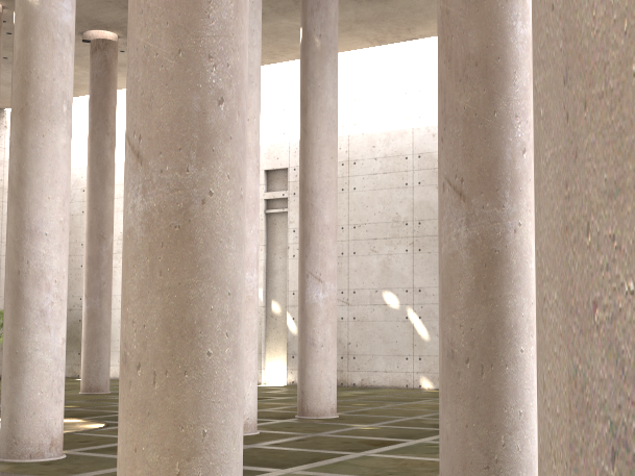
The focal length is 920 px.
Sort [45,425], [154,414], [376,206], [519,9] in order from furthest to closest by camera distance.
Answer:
[376,206]
[45,425]
[519,9]
[154,414]

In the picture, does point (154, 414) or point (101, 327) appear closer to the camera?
point (154, 414)

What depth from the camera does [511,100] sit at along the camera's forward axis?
24.3ft

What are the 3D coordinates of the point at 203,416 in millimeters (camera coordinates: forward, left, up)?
(5706, 698, -1098)

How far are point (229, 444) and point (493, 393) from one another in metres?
2.32

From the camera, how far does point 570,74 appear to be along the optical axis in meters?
1.29

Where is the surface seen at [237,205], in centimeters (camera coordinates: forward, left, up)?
(602, 52, 21)

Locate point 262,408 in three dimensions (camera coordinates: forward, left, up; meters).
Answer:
(20.81, 1.24, -3.85)

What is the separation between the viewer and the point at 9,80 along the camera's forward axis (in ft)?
108

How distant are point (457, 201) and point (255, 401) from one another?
8.92 meters

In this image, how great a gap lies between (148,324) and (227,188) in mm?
995

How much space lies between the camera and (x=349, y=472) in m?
11.0

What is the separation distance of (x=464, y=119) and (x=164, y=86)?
8.66ft

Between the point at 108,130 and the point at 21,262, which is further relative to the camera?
the point at 108,130

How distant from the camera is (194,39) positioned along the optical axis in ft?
19.4

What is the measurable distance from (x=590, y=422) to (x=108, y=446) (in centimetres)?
1330

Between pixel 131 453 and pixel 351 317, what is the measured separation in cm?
2417

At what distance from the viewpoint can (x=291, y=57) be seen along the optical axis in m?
29.7

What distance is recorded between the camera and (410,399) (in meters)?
23.9

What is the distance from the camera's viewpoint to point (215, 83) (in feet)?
19.5

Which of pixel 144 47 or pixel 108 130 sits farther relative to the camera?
pixel 108 130

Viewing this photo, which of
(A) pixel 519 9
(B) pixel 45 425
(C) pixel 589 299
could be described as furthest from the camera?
(B) pixel 45 425

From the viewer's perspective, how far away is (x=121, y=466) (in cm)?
581
